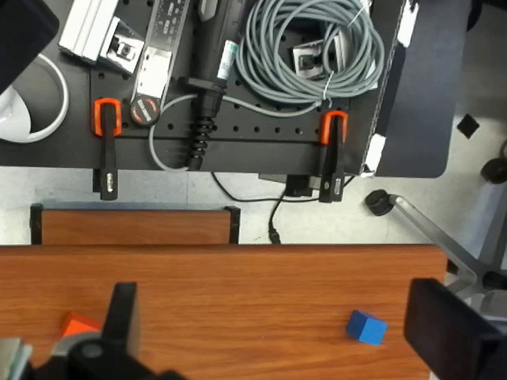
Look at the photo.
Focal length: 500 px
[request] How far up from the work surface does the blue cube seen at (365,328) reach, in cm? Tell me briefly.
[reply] In this pose, the height of the blue cube seen at (365,328) is 2.9 cm.
